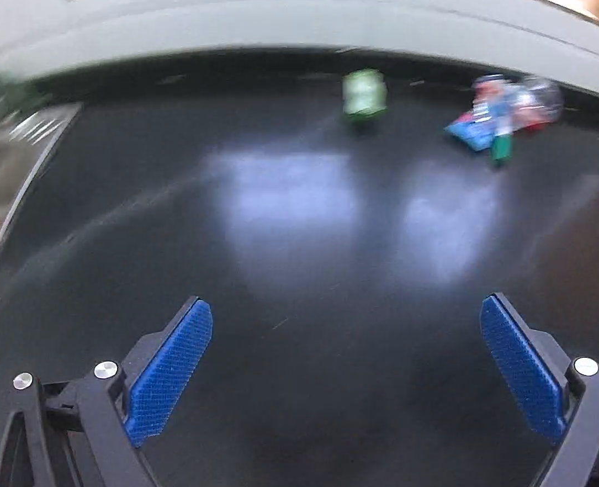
**Question:** the depth at the point at (206, 232)? Write numbers in words.
**Answer:** two hundred ninety-five millimetres

**Question:** how much behind the point at (568, 354) is the point at (523, 159)
Write numbers in words.
**Answer:** one hundred twenty-eight millimetres

**Question:** How far is the point at (383, 199) from the point at (461, 421)? Write numbers in words.
**Answer:** two hundred eleven millimetres

**Question:** what depth is the point at (423, 438) at
Write numbers in words.
**Answer:** two hundred millimetres

**Question:** Am I right that the point at (167, 388) is closer to the camera than the point at (461, 421), or not? Return a boolean.
**Answer:** true

**Question:** How much distance separates the camera from the point at (383, 199)? Write numbers in words.
**Answer:** three hundred fourteen millimetres

